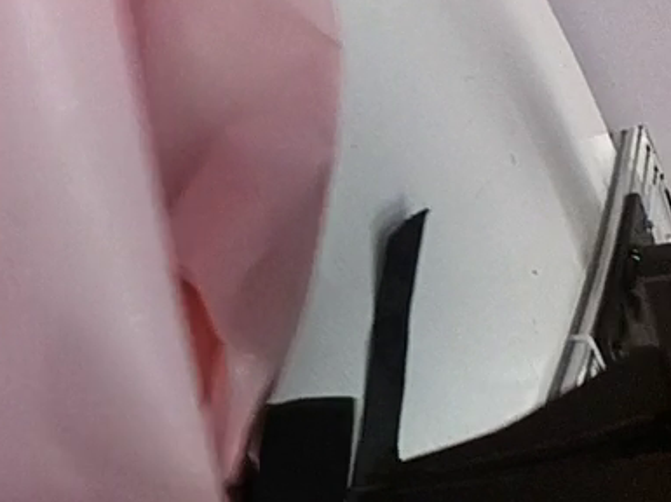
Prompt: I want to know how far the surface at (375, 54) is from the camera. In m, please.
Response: About 0.296 m

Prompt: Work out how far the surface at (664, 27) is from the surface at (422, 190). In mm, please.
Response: About 383 mm

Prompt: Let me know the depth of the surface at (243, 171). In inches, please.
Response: About 5.6 in

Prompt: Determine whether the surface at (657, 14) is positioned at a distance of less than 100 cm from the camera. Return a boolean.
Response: True

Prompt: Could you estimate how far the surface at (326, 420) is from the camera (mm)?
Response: About 153 mm

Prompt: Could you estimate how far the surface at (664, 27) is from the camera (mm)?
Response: About 492 mm

